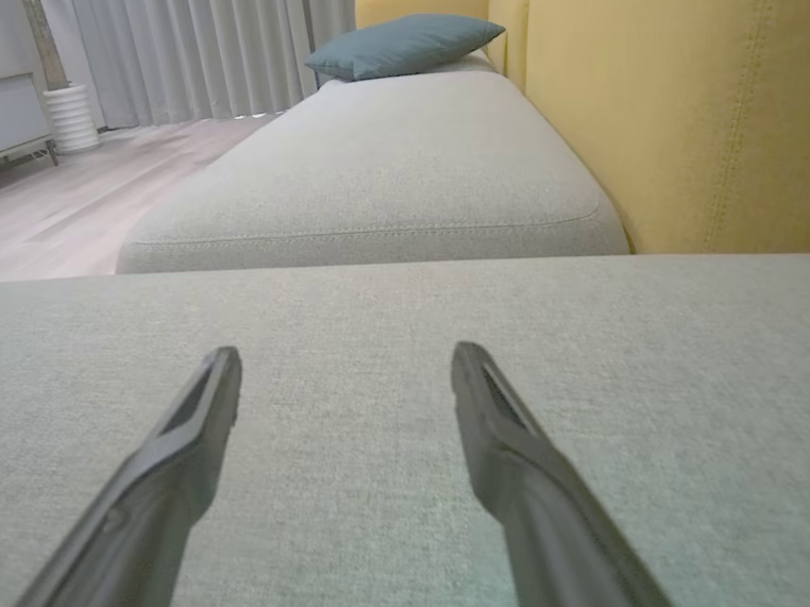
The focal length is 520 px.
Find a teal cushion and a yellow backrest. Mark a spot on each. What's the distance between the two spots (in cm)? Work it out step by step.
Teal cushion: pixel (416, 41), depth ≈ 148.1 cm
Yellow backrest: pixel (770, 57), depth ≈ 35.2 cm
Offset across the image ≈ 61.2 cm
Depth offset = 148.1 − 35.2 = 112.9 cm
Total distance = √(offset across the image² + depth offset²) = √(61.2² + 112.9²) = 128.4 cm
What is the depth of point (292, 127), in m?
0.926
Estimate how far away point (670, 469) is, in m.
0.161
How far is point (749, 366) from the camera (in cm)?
20.1
